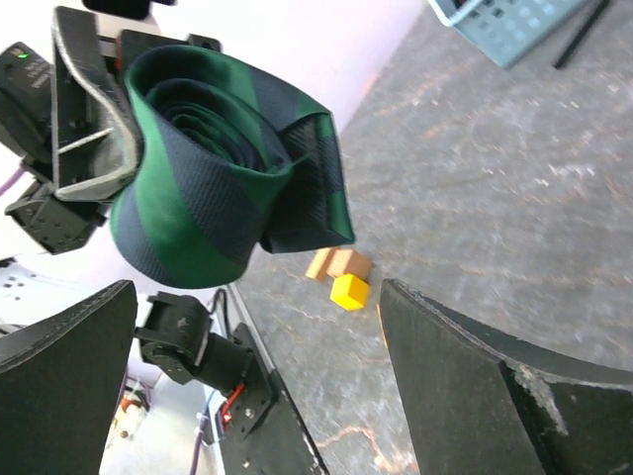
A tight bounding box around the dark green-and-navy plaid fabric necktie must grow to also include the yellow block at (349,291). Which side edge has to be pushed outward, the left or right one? Right.
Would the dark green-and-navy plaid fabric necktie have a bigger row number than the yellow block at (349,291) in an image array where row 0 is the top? No.
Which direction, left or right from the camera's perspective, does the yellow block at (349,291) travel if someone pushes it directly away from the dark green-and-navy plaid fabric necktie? Right.
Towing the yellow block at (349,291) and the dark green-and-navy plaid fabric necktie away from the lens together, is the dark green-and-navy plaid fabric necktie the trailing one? Yes.
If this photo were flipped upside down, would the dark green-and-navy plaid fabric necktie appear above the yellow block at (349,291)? No.
